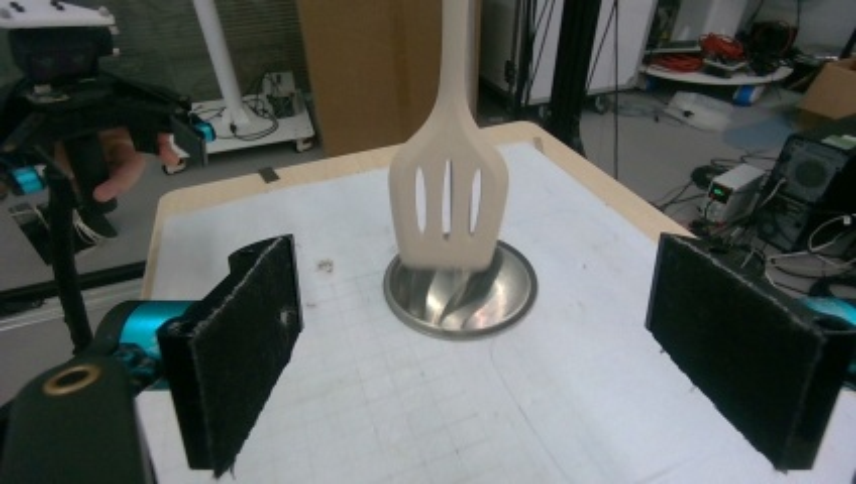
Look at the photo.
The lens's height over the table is 29.4 centimetres.
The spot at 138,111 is 17.9 centimetres above the table.
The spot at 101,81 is 20.0 centimetres above the table.
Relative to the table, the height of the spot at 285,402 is 0.0 centimetres.
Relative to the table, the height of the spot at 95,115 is 18.2 centimetres.
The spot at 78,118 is 18.3 centimetres above the table.
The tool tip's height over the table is 22.0 centimetres.
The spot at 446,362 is 0.0 centimetres above the table.
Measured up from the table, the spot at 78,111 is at 18.7 centimetres.
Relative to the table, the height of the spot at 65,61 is 21.7 centimetres.
